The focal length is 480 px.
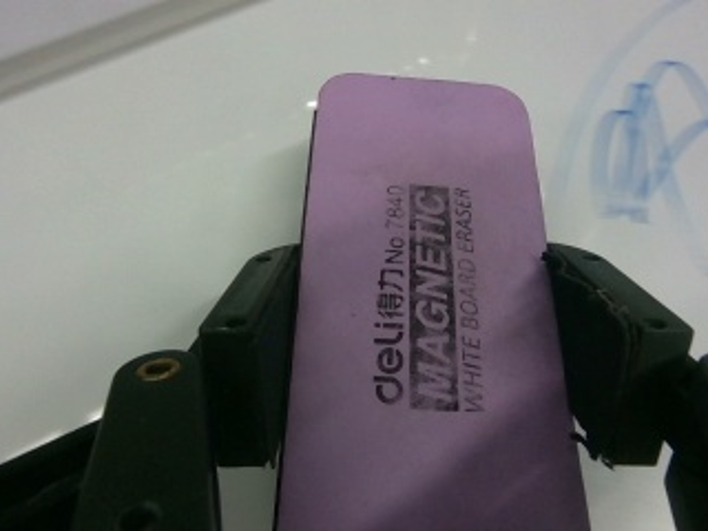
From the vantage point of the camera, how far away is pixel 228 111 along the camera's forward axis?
6.07 inches

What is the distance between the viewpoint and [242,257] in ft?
0.432

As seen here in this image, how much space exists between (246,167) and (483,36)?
0.094 meters

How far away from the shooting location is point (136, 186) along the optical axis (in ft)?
0.471

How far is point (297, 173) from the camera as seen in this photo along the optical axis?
143 mm

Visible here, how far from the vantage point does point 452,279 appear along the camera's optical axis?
0.278 feet

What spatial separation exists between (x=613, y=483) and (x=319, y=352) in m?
0.075

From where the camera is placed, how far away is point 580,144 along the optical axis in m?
0.143

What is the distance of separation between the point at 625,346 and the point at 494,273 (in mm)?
26

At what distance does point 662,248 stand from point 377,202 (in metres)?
0.089

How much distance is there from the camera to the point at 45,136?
15.3 cm

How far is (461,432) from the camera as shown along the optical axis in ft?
0.246

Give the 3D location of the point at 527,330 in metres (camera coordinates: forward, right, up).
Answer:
(0.082, 0.030, -0.011)

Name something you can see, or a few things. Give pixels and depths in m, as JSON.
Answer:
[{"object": "rectangular magnetic whiteboard eraser", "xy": [428, 321], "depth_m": 0.081}]

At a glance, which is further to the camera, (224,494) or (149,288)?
(149,288)

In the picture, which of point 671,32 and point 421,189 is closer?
point 421,189

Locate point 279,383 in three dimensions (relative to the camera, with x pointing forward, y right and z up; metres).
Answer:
(0.077, -0.012, -0.019)

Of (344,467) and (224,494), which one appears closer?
(344,467)
